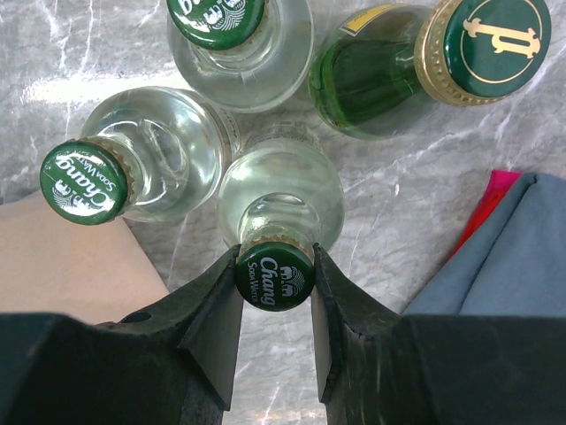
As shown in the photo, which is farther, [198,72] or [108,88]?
[108,88]

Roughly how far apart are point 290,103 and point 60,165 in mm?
184

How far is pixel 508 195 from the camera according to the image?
0.815ft

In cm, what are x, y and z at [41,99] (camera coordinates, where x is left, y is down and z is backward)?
(18.7, -8.3, -25.8)

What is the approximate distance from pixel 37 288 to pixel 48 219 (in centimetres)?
4.4

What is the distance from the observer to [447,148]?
0.27m

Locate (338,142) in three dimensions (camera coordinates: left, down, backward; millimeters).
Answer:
(-38, -52, -270)

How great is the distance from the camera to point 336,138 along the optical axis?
26.9 centimetres

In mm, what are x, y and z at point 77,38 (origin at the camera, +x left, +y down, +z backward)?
(152, -123, -246)

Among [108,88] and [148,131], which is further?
[108,88]

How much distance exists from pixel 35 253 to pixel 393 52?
23.4cm

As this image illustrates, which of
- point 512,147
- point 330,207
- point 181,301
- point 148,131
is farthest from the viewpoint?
point 512,147

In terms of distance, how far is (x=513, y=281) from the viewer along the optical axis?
0.839 feet

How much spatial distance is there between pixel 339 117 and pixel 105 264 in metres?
0.21

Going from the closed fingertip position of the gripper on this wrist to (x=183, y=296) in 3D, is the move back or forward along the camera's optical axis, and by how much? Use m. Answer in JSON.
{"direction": "back", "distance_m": 0.058}

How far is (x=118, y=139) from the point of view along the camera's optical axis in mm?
117

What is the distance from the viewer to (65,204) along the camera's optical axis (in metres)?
0.11

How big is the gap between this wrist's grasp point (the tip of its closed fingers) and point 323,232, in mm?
33

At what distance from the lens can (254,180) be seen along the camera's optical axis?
6.33 inches

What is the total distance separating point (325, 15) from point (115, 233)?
0.23 metres

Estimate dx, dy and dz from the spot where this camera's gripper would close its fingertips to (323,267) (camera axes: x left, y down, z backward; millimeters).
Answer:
(-17, 1, 31)

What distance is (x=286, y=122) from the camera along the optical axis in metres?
0.26

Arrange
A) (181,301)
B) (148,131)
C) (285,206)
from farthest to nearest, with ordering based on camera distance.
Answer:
1. (285,206)
2. (148,131)
3. (181,301)

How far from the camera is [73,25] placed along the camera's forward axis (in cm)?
24.4

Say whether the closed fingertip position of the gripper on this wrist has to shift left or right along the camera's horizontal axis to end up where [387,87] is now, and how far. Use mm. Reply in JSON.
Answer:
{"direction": "right", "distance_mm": 42}

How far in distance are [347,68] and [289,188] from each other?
5.8 centimetres

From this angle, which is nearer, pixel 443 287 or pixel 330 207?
pixel 330 207
